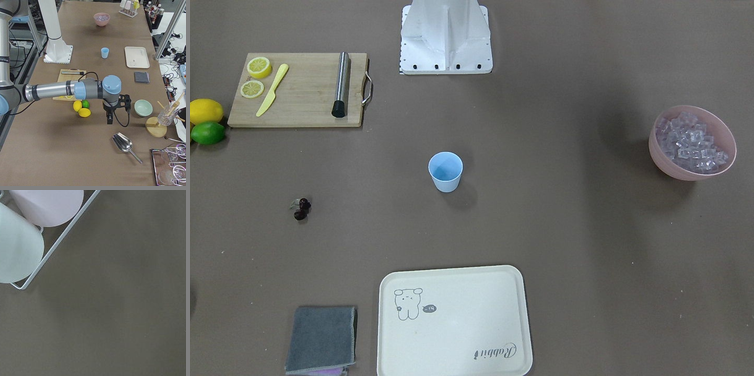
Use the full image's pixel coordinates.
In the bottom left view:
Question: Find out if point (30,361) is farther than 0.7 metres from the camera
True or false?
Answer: false

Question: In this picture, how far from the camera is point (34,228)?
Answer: 30.8 centimetres from the camera.

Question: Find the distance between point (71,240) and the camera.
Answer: It's about 39.9 centimetres away.

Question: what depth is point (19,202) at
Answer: Depth: 28.7 centimetres.

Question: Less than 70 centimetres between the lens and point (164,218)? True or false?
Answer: true

